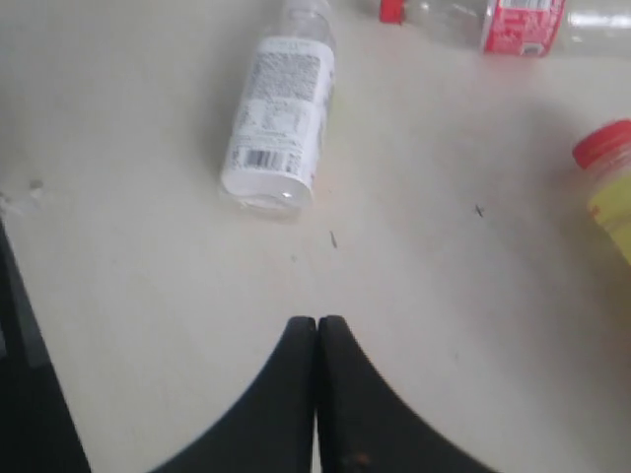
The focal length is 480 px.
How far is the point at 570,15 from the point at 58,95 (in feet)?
1.397

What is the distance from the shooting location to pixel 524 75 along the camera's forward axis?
0.392m

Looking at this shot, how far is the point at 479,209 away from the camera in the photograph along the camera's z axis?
14.01 inches

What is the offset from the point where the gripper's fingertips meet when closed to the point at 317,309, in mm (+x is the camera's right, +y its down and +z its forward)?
(1, 32, 225)

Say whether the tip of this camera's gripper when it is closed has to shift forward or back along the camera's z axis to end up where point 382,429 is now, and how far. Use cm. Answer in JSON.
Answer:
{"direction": "back", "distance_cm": 4.9}

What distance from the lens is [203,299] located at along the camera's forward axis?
0.358 meters

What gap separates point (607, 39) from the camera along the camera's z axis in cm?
36.8

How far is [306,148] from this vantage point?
32.7 cm

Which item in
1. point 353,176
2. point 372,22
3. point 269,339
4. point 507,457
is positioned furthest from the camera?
point 372,22

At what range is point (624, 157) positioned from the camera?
305mm

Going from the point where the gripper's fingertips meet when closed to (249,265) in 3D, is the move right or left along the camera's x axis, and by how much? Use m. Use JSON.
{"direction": "left", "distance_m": 0.049}

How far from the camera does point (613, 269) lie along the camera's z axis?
0.330 m

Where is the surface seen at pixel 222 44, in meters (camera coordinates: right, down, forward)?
(-0.083, -0.157, 0.442)

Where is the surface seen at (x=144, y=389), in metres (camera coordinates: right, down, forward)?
(-0.118, 0.120, 0.341)

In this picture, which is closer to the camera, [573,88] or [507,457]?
[507,457]

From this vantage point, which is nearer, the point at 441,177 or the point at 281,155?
the point at 281,155

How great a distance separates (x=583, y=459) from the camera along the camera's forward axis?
294mm

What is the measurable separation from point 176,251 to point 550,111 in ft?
1.006

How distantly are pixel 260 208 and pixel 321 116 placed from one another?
0.283 feet

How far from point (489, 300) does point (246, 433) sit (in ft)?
0.965

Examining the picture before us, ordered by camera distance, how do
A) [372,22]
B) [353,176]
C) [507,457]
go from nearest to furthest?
[507,457] < [353,176] < [372,22]

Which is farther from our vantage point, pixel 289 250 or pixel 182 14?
pixel 182 14

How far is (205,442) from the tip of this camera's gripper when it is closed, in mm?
56

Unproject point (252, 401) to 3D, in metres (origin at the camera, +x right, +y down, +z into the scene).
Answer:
(-0.010, 0.030, 0.079)

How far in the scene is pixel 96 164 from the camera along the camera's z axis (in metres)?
0.411

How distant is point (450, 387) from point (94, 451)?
241mm

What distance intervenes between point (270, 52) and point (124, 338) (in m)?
0.232
